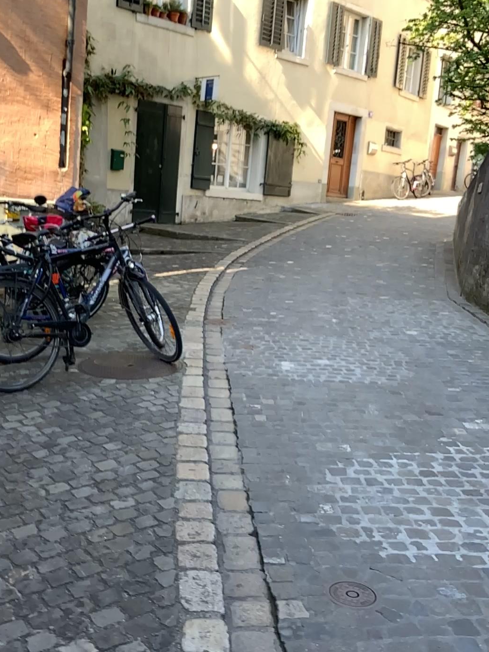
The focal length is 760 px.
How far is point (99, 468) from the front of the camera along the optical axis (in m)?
3.47

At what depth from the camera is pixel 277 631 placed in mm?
2401

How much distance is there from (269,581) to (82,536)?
0.72 m

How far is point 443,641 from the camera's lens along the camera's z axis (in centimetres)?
241

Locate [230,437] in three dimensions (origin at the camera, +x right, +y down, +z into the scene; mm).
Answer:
(-73, 586, 4023)

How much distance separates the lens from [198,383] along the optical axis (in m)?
4.84

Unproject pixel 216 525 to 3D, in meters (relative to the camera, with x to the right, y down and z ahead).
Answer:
(-0.11, 0.80, 3.05)

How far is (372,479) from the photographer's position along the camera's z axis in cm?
363

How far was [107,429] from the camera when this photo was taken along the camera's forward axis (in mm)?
3968

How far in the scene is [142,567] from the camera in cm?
264

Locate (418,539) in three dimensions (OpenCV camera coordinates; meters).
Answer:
(0.69, 0.85, 3.07)

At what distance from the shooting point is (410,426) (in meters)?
4.38

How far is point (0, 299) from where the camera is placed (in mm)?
4713

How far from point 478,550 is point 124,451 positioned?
1661mm
